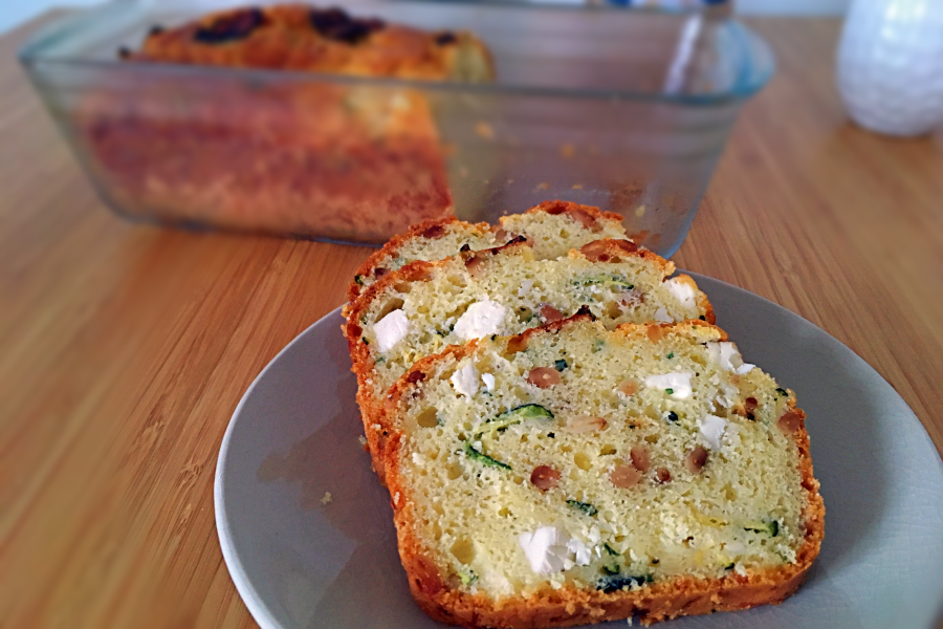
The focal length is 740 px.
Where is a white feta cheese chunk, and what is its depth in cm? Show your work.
Position in the image: (553, 550)
Opposite edges: (518, 542), (592, 558)
Size in the image = √((592 - 518)² + (558 - 542)²) = 76 px
Real size ≈ 1.6 cm
Depth = focal length × real size / size in the image = 740 × 1.6 / 76 = 15.6 cm
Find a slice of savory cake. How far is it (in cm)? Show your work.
Position in the image: (501, 306)
Opposite edges: (347, 338), (689, 278)
Size in the image = √((689 - 347)² + (338 - 278)²) = 347 px
Real size ≈ 9.4 cm
Depth = focal length × real size / size in the image = 740 × 9.4 / 347 = 20.0 cm
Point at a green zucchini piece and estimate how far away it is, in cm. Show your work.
Position in the image: (606, 281)
Opposite edges: (573, 280), (634, 284)
Size in the image = √((634 - 573)² + (284 - 280)²) = 61 px
Real size ≈ 1.7 cm
Depth = focal length × real size / size in the image = 740 × 1.7 / 61 = 20.6 cm
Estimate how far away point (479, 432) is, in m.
0.171
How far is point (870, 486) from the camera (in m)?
0.172
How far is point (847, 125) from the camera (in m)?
0.190
